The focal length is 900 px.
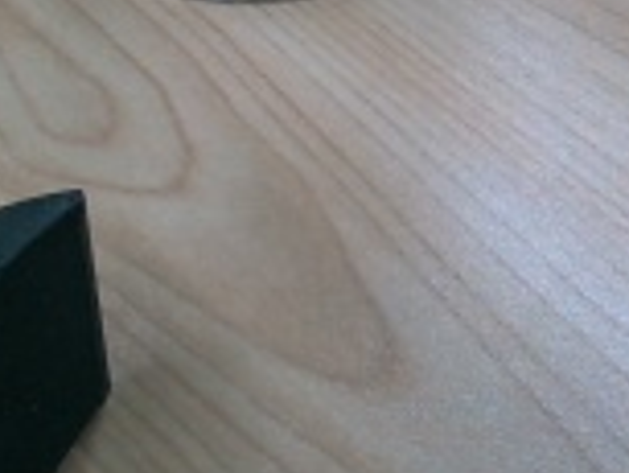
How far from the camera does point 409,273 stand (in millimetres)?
138

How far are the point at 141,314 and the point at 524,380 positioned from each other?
58 millimetres

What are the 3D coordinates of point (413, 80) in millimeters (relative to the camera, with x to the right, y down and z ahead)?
(18, -28, 158)

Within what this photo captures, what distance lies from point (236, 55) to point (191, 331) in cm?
5.6

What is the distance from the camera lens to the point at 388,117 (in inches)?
6.10

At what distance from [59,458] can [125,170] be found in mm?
71

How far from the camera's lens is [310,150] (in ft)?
0.502

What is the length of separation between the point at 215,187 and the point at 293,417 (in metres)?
0.043

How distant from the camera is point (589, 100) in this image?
5.94 inches

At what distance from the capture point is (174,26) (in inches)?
6.82

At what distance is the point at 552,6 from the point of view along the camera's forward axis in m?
0.164

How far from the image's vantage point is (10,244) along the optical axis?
86 mm

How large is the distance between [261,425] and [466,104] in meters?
0.065

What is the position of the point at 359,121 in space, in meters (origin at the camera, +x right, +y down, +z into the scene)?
(0.008, -0.020, 0.155)

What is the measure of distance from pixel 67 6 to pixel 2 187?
4.2 centimetres

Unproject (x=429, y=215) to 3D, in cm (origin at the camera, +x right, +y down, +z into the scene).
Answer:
(1.9, -0.3, 14.3)

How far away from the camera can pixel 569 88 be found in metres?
0.153

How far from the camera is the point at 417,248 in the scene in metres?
0.140
